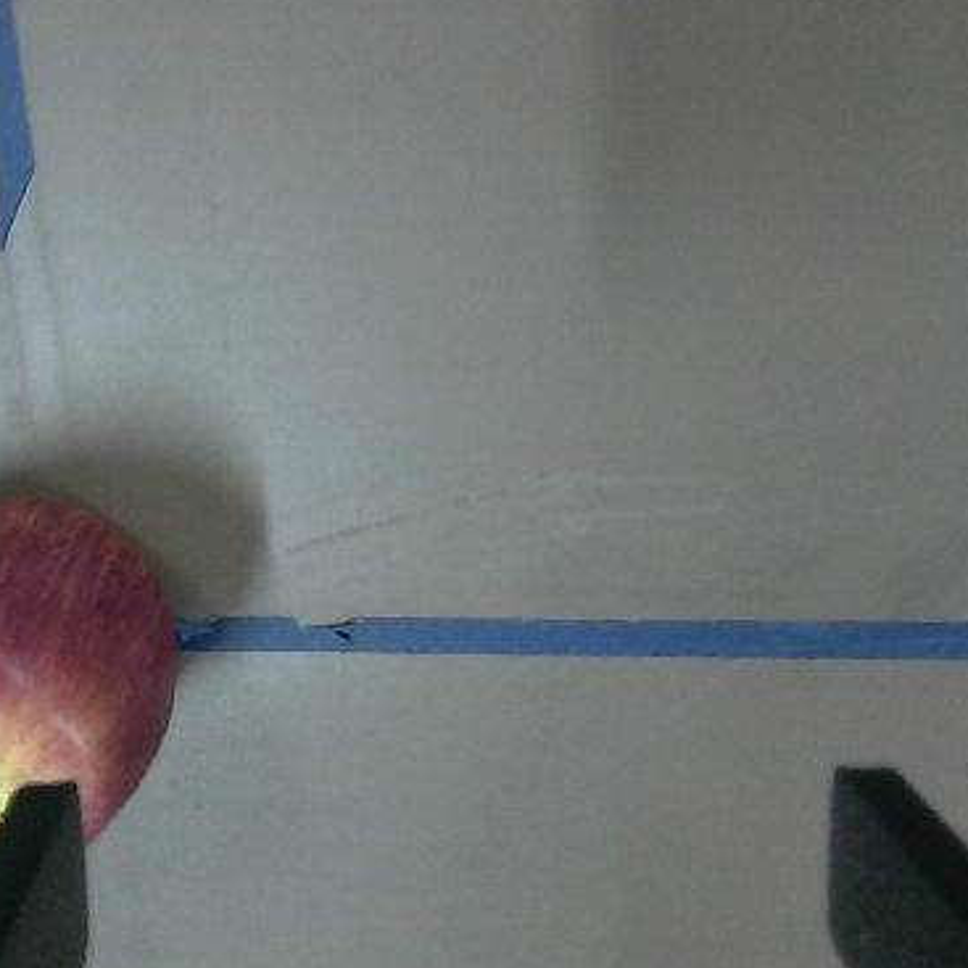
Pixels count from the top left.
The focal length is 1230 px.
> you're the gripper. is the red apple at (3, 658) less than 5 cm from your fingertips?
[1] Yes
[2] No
[2] No
